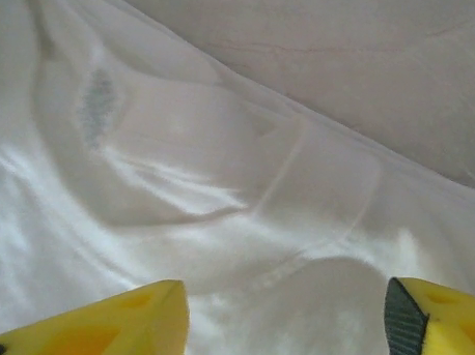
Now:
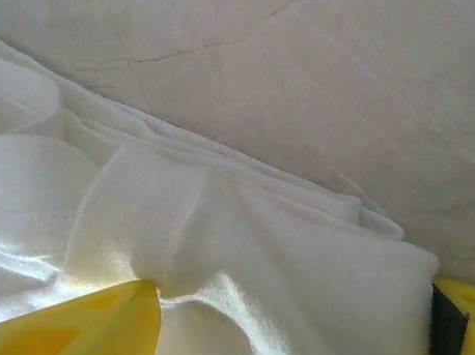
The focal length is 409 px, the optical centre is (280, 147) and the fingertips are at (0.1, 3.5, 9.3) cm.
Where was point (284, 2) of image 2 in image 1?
[447, 27]
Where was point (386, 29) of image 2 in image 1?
out of view
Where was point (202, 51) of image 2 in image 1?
[355, 53]
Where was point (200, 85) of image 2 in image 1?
[347, 80]
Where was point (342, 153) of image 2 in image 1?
out of view
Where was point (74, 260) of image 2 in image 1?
[271, 202]
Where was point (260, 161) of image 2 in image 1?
[396, 152]
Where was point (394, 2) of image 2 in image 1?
out of view
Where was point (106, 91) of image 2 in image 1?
[241, 69]
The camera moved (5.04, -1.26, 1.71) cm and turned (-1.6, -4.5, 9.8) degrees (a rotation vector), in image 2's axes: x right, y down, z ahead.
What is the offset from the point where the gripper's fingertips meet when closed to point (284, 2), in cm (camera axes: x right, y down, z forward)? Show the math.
In image 1: (447, 27)
Lens distortion: small
Without the rotation = (447, 27) rotated by (1.6, 4.5, -9.8) degrees = (462, -21)
Shift in x = 462 - 284 = 178 px
Pixels from centre = 462 - 280 = 182 px
Depth = (focal length × move right - pixels from centre × move ahead) / shift = (409 × 5.04 - 182 × 1.71) / 178 = (2061.36 - 311.22) / 178 = 1750.14 / 178 = 9.8 cm
Right of the camera = (x - centre x) × depth / focal length = (284 - 280) × 9.8 / 409 = 0.1 cm
Down from the camera = (y - centre y) × depth / focal length = (2 - 147) × 9.8 / 409 = -3.5 cm
From the fingertips = (right, down, depth) - fingertips = (0.1, -3.5, 9.8) - (0.1, 3.5, 9.3) = (0.0, -7.0, 0.5) cm
Between the fingers? no
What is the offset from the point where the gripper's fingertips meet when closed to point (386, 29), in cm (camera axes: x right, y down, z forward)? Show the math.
In image 1: out of view, so can't triangulate
Estimated depth ≈ 8.6 cm
Right of the camera = (x - centre x) × depth / focal length = (386 - 280) × 8.6 / 409 = 2.2 cm
Down from the camera = (y - centre y) × depth / focal length = (29 - 147) × 8.6 / 409 = -2.5 cm
From the fingertips = (right, down, depth) - fingertips = (2.2, -2.5, 8.6) - (0.1, 3.5, 9.3) = (2.1, -6.0, -0.7) cm
Between the fingers? no
